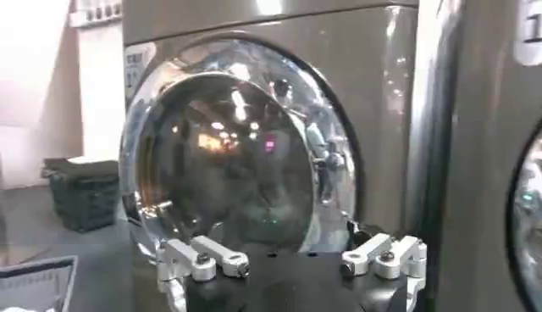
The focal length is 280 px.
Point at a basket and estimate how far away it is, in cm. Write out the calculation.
Position in the image: (83, 183)
Endpoints: (80, 164), (80, 231)
Apparent span = 231 - 164 = 67 px
Real span: about 41.2 cm
Distance from the camera = focal length * real span / apparent span = 280 * 41.2 / 67 = 172.2 cm
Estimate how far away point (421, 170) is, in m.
0.454
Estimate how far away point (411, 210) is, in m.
0.472
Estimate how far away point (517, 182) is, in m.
0.375
